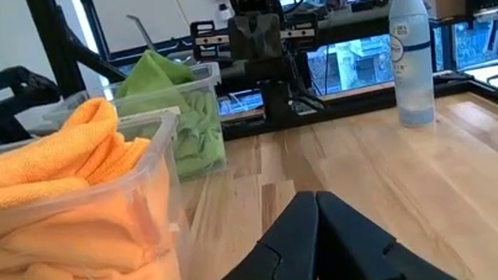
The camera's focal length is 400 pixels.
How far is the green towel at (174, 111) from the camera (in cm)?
60.5
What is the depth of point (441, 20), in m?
2.371
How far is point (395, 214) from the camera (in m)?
0.432
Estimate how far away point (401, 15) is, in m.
0.596
